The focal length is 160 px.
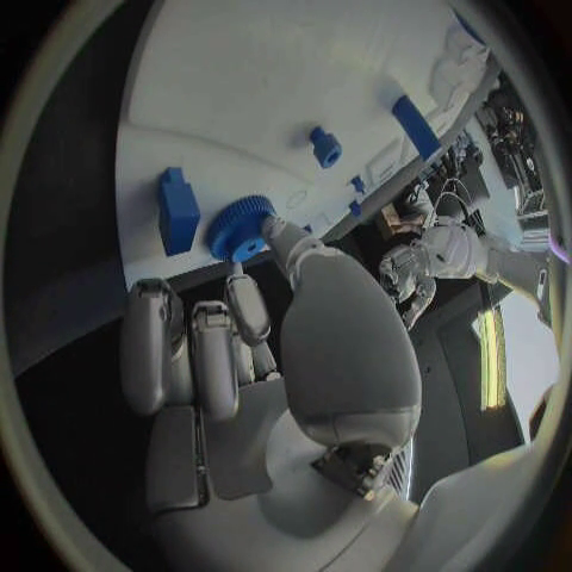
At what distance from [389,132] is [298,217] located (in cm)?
13.3

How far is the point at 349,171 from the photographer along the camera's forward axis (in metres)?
0.153

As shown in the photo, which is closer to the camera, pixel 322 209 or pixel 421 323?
pixel 322 209

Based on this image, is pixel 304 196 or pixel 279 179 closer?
pixel 279 179

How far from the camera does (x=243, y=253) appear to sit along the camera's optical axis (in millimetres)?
125

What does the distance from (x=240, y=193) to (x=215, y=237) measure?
30mm

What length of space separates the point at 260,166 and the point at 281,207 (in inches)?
2.61

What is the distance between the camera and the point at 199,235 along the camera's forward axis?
107 millimetres

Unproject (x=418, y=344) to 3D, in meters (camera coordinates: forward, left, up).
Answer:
(1.749, -1.977, -0.667)

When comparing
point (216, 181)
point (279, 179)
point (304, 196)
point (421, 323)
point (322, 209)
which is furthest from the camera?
point (421, 323)

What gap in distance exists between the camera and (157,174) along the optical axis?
0.164 ft

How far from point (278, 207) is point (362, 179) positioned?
0.149 meters

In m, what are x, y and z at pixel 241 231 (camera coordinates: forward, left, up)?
(0.112, 0.029, 0.032)

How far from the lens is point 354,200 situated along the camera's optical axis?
0.275 m

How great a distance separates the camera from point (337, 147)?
0.065 metres

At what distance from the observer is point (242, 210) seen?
0.335 ft

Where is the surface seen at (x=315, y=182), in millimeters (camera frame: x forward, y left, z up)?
(138, -32, 79)

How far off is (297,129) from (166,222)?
0.224 feet

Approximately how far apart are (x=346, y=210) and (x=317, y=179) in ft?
0.661

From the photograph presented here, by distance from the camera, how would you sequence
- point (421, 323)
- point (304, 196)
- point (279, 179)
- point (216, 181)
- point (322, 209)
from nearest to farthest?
point (216, 181) → point (279, 179) → point (304, 196) → point (322, 209) → point (421, 323)

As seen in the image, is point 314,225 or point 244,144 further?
point 314,225

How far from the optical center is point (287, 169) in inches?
3.68

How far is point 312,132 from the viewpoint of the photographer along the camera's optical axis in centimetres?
6.8
